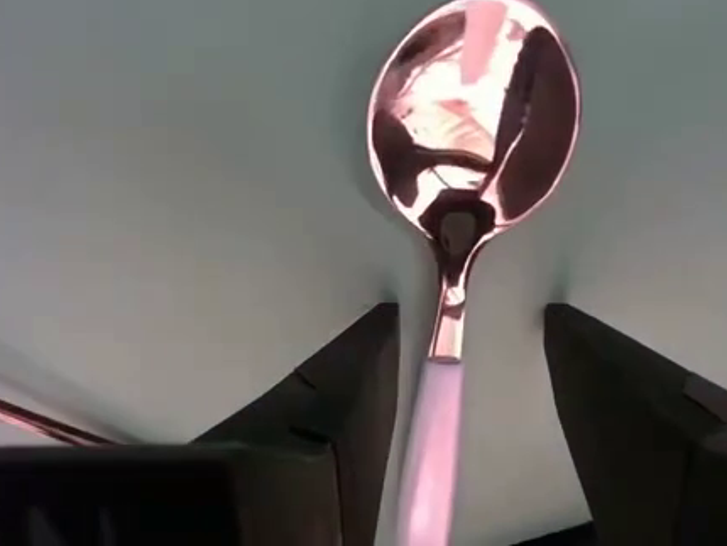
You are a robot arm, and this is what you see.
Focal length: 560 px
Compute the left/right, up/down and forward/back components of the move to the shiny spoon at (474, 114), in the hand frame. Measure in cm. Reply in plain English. To get to the shiny spoon at (474, 114): 0.4 centimeters left, 4.4 centimeters up and 0.9 centimeters back.
